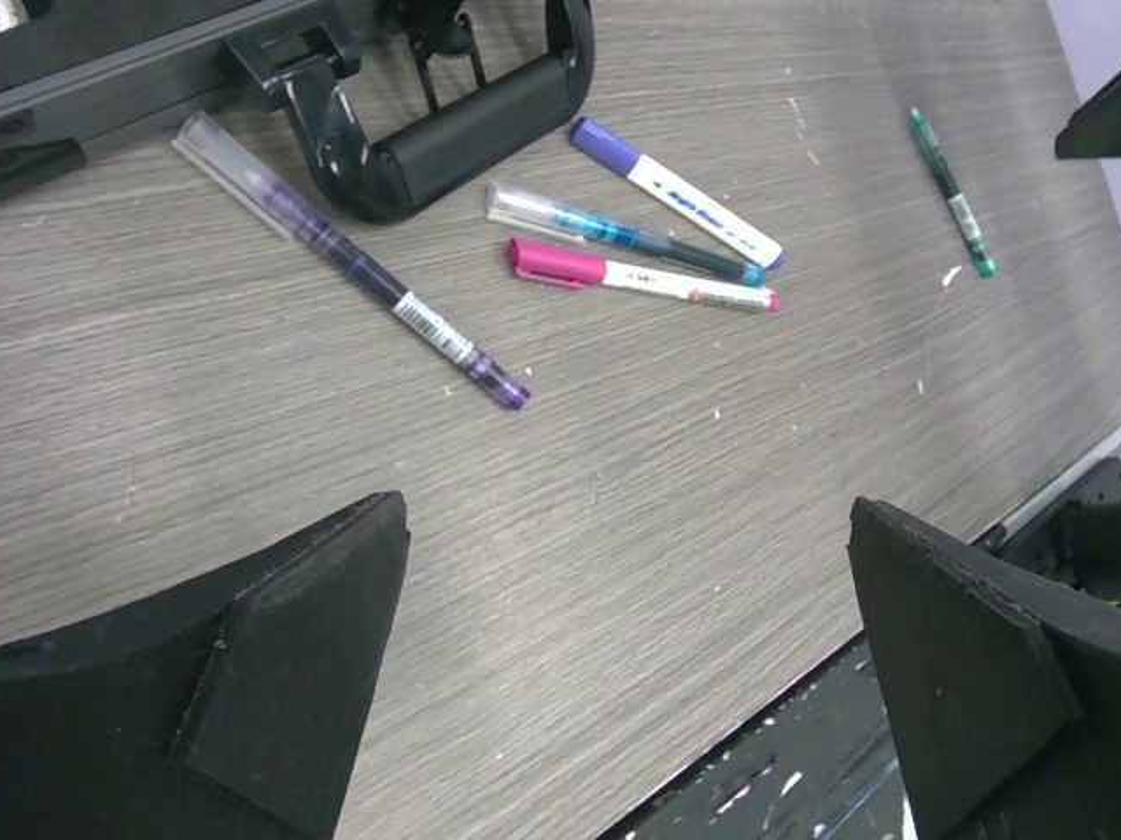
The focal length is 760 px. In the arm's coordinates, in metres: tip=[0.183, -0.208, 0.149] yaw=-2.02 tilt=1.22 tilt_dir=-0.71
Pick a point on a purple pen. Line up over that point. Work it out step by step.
Purple pen: pixel (214, 149)
Going straight down, the gripper lands at: (403, 565)
Error right in the picture ≈ -0.075 m
Error up in the picture ≈ 0.126 m
Picture right, in the arm's axes = (cos(yaw), sin(yaw)) = (cos(-2.02), sin(-2.02)) = (-0.434, -0.901)
Picture up, in the arm's axes = (-sin(yaw), cos(yaw)) = (0.901, -0.434)
Move = error right * picture right + error up * picture up = -0.075 * (-0.434, -0.901) + 0.126 * (0.901, -0.434) = (0.146, 0.013) m
Goal = tip + move = (0.183, -0.208) + (0.146, 0.013) = (0.329, -0.195) m
Distance to move = sqrt(0.146^2 + 0.013^2) = 0.147 m
Lined up to begin with (within 0.02 m)? 0.147 >= 0.02, so no
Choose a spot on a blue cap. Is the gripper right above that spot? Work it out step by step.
Blue cap: pixel (594, 139)
Going straight down, the gripper lands at: (403, 565)
Error right in the picture ≈ 0.062 m
Error up in the picture ≈ 0.182 m
Picture right, in the arm's axes = (cos(yaw), sin(yaw)) = (cos(-2.02), sin(-2.02)) = (-0.434, -0.901)
Picture up, in the arm's axes = (-sin(yaw), cos(yaw)) = (0.901, -0.434)
Move = error right * picture right + error up * picture up = 0.062 * (-0.434, -0.901) + 0.182 * (0.901, -0.434) = (0.137, -0.135) m
Goal = tip + move = (0.183, -0.208) + (0.137, -0.135) = (0.320, -0.343) m
Distance to move = sqrt(0.137^2 + (-0.135)^2) = 0.192 m
Lined up (within 0.02 m)? 0.192 >= 0.02, so no
